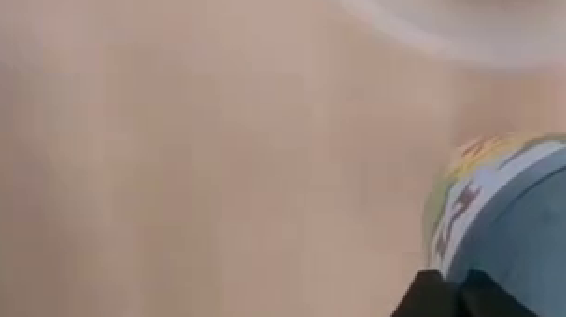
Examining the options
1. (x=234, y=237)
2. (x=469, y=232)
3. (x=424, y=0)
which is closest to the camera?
(x=469, y=232)

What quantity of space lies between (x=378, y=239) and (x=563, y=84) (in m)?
0.101

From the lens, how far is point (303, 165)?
0.256 meters

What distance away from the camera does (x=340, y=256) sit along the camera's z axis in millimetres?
257

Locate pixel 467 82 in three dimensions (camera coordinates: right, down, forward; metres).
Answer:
(0.076, -0.032, 0.243)

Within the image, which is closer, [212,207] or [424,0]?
[424,0]

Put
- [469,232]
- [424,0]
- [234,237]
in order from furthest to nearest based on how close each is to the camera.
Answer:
[234,237], [424,0], [469,232]

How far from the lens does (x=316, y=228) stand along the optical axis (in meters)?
0.258

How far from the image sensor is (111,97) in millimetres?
266

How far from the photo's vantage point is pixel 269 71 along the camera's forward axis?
255 mm

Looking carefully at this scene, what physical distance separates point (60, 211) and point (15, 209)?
1.8cm

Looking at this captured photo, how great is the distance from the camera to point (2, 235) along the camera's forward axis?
10.93 inches

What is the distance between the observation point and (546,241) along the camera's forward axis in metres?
0.103

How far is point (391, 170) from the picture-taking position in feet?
0.823

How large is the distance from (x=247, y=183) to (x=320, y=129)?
0.125ft

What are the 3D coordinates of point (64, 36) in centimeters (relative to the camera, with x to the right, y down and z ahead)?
(-8.5, -4.8, 26.6)

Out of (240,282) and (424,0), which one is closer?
(424,0)

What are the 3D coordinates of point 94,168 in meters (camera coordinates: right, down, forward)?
(-0.076, 0.005, 0.269)

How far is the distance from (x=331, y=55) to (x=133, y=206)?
10.4 cm

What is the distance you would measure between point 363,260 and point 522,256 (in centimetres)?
15.4

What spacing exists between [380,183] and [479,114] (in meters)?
0.051

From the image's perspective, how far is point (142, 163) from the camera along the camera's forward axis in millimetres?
266
